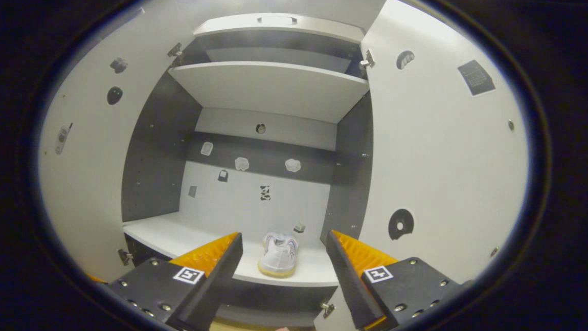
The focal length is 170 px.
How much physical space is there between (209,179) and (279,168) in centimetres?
22.8

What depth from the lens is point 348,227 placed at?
28.5 cm

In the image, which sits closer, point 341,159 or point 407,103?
point 407,103

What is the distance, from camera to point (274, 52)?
0.382 meters

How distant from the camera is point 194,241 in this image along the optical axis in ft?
0.915

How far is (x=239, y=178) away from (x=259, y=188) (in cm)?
7.1

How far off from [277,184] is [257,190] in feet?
0.203

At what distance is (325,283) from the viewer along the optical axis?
204mm

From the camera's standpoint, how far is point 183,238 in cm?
27.5

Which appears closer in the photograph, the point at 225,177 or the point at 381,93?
the point at 381,93

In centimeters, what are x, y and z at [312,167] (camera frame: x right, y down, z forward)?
(5.6, 0.5, 48.9)

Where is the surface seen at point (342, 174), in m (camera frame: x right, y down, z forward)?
(0.122, 0.026, 0.399)

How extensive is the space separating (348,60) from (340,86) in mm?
168

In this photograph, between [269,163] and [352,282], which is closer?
[352,282]

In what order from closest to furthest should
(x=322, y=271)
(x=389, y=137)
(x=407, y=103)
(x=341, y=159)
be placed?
(x=407, y=103) < (x=389, y=137) < (x=322, y=271) < (x=341, y=159)

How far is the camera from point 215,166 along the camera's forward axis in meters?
0.473

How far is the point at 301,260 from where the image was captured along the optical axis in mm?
303

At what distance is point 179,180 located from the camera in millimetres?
443

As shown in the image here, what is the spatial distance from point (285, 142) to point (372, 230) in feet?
1.251

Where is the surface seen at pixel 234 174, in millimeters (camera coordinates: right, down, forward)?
(-179, 32, 473)

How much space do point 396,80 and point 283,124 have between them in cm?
38.2

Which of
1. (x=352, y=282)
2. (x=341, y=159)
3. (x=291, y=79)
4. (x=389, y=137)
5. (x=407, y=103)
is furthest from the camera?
(x=341, y=159)

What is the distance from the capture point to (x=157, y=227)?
265 mm
